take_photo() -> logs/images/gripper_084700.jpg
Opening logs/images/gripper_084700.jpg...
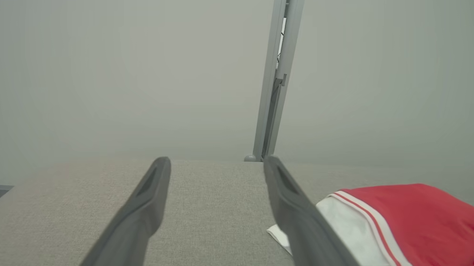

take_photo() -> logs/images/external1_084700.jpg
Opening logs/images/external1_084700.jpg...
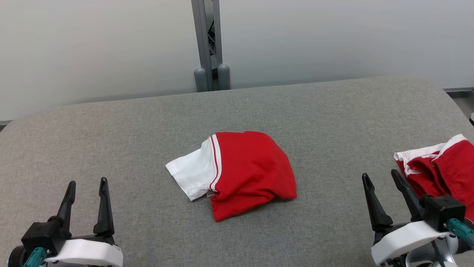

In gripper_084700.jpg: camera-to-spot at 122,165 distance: 0.418 m
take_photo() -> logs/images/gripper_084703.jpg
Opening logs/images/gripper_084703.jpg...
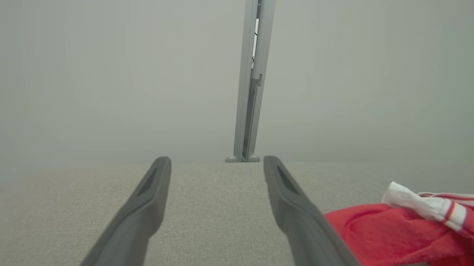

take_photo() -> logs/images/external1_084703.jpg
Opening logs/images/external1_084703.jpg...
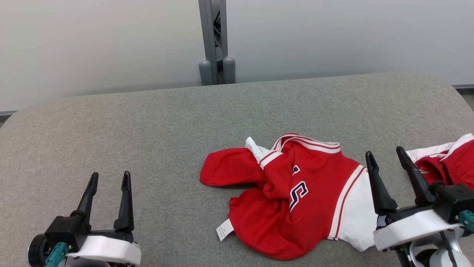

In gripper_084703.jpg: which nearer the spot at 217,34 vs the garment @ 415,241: the garment @ 415,241
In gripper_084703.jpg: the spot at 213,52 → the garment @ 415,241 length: 0.575 m
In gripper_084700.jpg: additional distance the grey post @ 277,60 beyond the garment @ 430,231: 0.448 m
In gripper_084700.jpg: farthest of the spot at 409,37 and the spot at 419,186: the spot at 409,37
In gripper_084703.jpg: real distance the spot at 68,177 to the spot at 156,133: 0.329 m
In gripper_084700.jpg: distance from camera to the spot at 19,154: 0.694 m
